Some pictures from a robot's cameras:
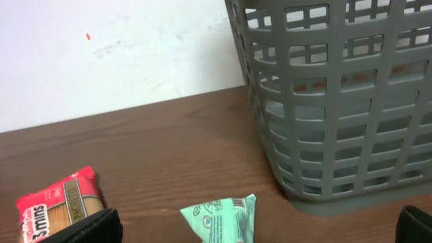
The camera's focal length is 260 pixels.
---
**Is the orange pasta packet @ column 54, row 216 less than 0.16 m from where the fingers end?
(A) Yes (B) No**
B

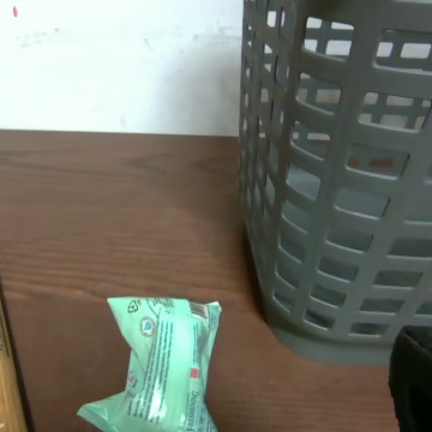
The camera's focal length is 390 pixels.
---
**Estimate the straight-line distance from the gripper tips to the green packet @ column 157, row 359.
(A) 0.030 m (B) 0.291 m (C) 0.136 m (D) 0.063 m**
C

